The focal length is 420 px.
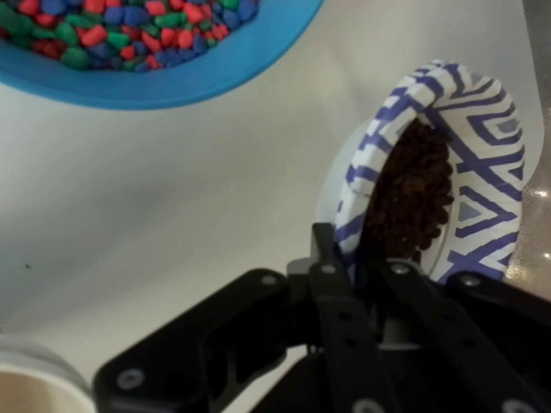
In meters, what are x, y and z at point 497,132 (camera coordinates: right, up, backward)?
(0.108, 0.036, -0.209)

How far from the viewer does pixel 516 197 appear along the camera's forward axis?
22.3 centimetres

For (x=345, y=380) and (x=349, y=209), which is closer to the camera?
(x=345, y=380)

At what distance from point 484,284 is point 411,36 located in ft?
0.708

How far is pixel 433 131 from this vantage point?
0.215m

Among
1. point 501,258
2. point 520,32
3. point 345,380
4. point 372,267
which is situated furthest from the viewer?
point 520,32

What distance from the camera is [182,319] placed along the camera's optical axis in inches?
3.99

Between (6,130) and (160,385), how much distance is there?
0.143 metres

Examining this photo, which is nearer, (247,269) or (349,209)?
(349,209)

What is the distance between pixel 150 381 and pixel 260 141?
0.566 feet

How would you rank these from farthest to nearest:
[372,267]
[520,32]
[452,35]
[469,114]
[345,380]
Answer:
[520,32] → [452,35] → [469,114] → [372,267] → [345,380]

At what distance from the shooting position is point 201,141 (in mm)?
219

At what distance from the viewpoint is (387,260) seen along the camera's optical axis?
0.449ft

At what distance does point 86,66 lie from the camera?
0.147 metres

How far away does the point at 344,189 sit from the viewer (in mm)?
152

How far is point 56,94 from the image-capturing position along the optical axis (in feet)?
0.397

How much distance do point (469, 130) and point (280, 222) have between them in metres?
0.113

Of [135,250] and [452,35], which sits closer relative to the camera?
[135,250]

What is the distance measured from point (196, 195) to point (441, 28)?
21.2 cm

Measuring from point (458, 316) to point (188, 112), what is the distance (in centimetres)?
16.1

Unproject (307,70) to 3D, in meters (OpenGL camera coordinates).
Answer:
(0.019, 0.079, -0.246)

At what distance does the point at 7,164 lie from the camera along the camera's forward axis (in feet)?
0.571

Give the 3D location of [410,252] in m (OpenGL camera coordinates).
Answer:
(0.070, -0.024, -0.223)
